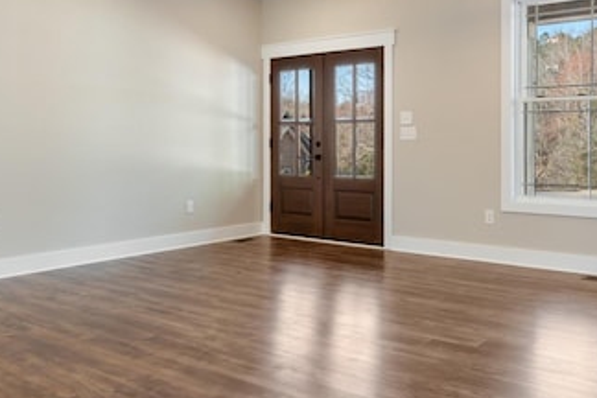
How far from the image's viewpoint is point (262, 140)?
770 cm

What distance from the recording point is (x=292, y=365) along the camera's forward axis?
10.7 feet

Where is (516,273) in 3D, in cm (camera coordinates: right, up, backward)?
(184, -62, -544)

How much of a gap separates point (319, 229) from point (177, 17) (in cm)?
279

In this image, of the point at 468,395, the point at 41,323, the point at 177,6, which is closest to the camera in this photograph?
the point at 468,395

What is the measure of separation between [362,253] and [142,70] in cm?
285

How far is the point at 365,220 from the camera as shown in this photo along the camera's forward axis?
22.7 ft

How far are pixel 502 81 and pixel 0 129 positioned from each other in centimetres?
435

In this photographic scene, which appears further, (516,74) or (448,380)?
(516,74)

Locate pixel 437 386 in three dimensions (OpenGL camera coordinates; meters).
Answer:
(0.63, -0.84, -2.97)

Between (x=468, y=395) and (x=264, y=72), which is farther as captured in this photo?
(x=264, y=72)

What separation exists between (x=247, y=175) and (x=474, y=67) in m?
2.97

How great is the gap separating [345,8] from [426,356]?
451 centimetres

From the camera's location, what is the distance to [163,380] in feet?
10.1

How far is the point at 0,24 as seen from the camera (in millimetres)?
5206

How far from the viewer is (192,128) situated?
6882mm

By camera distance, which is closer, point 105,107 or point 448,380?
point 448,380

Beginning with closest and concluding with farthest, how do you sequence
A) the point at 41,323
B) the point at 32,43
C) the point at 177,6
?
the point at 41,323 → the point at 32,43 → the point at 177,6

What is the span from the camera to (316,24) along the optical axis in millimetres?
7107

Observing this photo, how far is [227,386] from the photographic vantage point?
3.01m

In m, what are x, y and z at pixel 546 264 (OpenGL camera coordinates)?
(2.17, -0.56, -5.65)

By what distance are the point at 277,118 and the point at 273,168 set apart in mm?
597

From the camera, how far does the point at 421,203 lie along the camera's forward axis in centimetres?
643
